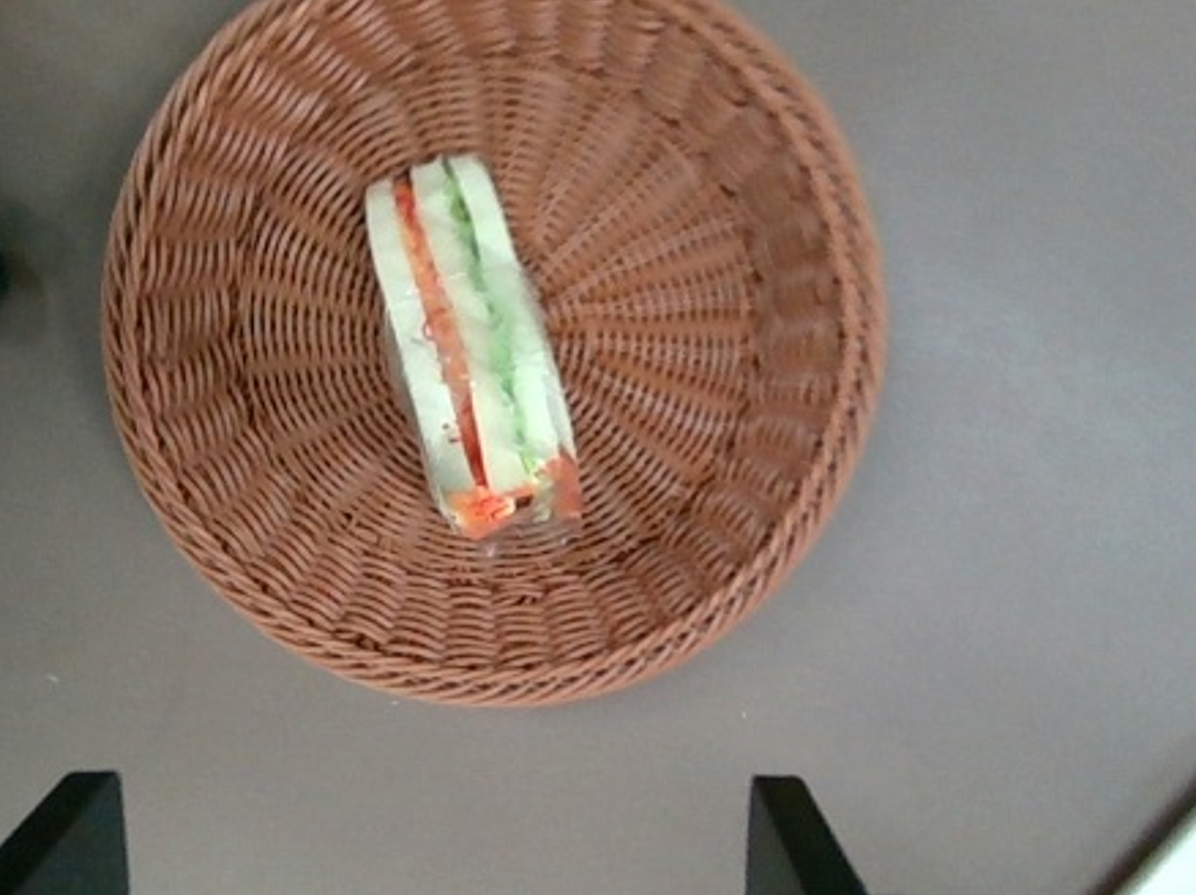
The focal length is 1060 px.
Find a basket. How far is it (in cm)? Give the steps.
Pixel: (708, 274)
Opposite edges: (105, 319), (883, 319)
Apparent size = 883 − 105 = 778 px
Physical size ≈ 29.2 cm
Distance from the camera = focal length × physical size ÷ apparent size = 1060 × 29.2 ÷ 778 = 39.8 cm
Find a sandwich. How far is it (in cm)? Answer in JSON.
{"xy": [476, 356], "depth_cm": 35.4}
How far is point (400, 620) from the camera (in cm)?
44.3
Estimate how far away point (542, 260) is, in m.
0.426
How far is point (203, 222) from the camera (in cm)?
41.4
